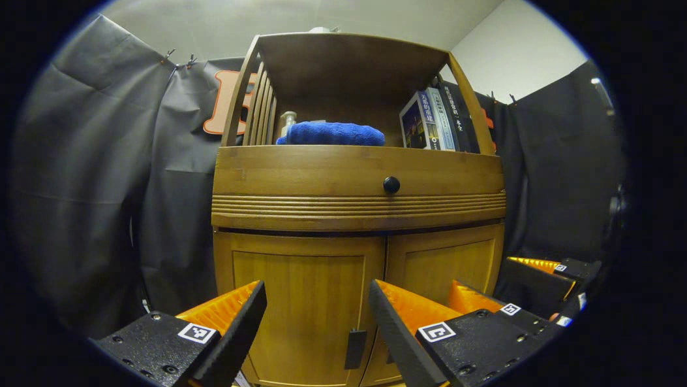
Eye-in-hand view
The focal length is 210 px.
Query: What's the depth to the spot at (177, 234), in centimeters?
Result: 47.4 centimeters
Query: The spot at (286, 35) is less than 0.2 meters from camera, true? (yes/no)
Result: No
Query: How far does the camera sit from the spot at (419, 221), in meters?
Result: 0.303 meters
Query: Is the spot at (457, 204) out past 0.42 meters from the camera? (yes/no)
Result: No
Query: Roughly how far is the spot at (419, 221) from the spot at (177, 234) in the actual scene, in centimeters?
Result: 64.5 centimeters
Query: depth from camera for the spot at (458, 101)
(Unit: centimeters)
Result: 45.0 centimeters
